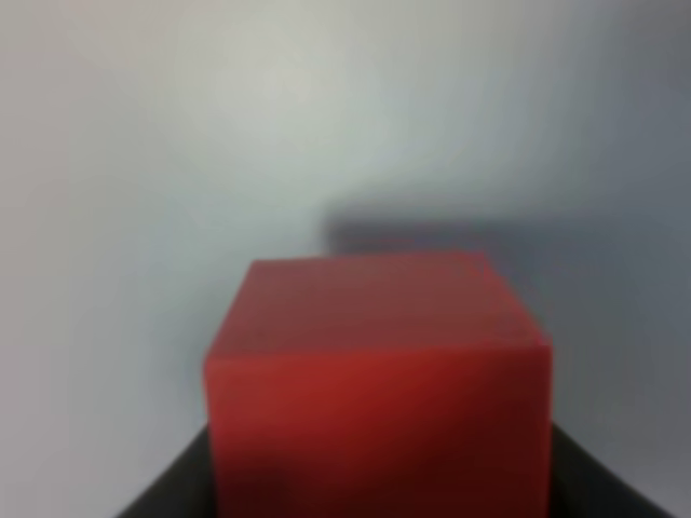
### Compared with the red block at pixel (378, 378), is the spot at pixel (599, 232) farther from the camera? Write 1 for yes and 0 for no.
1

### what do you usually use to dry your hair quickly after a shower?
a hair dryer

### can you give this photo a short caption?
A red block seen up close against a blurry pale grey surface.

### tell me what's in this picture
It's a close-up of a red block with dark gripper parts at the bottom edge and a blurry grey surface with a shadow behind.

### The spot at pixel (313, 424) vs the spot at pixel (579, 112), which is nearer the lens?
spot at pixel (313, 424)

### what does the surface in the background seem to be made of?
hard to tell, it's a smooth, blurry grey

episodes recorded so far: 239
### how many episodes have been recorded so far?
239 episodes

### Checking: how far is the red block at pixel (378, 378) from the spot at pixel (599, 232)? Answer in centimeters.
7.6

